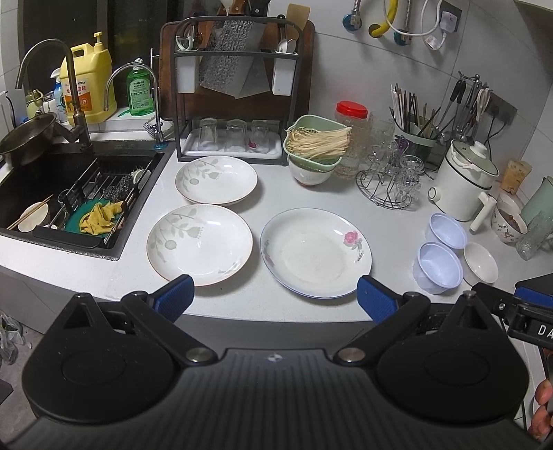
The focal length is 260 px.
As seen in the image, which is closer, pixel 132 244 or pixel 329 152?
pixel 132 244

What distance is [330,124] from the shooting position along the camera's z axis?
595mm

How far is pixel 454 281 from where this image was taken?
422 mm

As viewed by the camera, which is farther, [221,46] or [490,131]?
[490,131]

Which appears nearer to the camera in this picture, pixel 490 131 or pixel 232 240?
pixel 232 240

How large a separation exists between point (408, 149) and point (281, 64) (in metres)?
0.461

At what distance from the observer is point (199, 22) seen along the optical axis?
17.44 inches

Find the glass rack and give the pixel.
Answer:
[228, 145]

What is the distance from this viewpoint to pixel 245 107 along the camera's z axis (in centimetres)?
65.7

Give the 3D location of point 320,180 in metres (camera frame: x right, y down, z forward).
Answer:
(0.104, -0.087, 0.599)

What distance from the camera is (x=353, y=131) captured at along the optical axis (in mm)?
584

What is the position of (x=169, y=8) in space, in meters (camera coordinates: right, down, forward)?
(-0.351, -0.689, 0.589)

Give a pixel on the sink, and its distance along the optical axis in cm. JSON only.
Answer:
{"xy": [69, 194], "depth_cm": 54.7}

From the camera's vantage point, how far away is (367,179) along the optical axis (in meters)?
0.694

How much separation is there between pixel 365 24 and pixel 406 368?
795 mm

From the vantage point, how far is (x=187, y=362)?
0.186 ft

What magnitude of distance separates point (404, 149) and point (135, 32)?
3.179 ft

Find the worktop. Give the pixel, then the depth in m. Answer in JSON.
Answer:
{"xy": [311, 194], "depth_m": 0.617}

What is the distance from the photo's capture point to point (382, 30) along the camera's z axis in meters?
0.536

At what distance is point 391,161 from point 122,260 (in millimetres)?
663
